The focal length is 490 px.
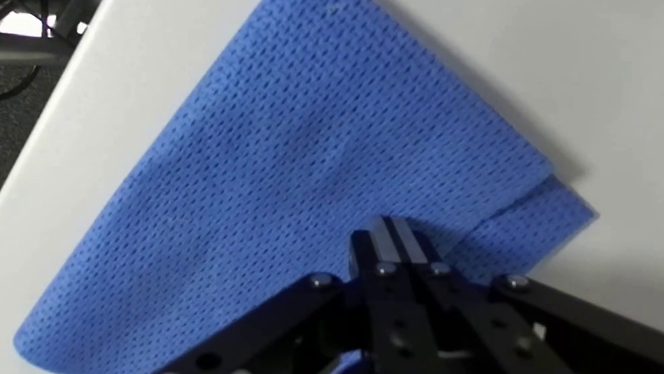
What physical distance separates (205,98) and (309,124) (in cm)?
3.5

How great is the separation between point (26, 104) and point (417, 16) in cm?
130.6

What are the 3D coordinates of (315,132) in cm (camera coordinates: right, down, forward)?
(-0.6, -1.8, 16.1)

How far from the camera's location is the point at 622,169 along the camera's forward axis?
0.586 feet

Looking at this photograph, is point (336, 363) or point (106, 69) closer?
point (336, 363)

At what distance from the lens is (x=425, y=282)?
12.7 centimetres

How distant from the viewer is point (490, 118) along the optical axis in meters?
0.161

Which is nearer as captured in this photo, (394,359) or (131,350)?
(394,359)

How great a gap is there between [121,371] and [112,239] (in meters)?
0.064

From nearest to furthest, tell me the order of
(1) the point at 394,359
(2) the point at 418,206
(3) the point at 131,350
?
(1) the point at 394,359
(2) the point at 418,206
(3) the point at 131,350

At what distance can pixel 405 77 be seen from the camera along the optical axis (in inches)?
6.17

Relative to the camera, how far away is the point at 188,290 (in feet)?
0.602

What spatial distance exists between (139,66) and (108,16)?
0.063 ft

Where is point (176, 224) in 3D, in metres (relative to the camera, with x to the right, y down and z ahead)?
(-0.055, 0.013, 0.170)

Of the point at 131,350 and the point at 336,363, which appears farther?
the point at 131,350

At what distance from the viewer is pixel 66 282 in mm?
174

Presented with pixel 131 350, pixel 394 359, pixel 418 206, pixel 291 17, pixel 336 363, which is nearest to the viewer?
pixel 394 359

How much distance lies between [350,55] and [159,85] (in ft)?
0.233

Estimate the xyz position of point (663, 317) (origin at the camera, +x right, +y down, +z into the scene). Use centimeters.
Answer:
(12.7, 5.0, 19.3)

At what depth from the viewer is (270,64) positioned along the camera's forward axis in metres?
0.153

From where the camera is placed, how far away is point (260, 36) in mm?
151

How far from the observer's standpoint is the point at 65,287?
175 mm

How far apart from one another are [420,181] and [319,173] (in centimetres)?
3.5
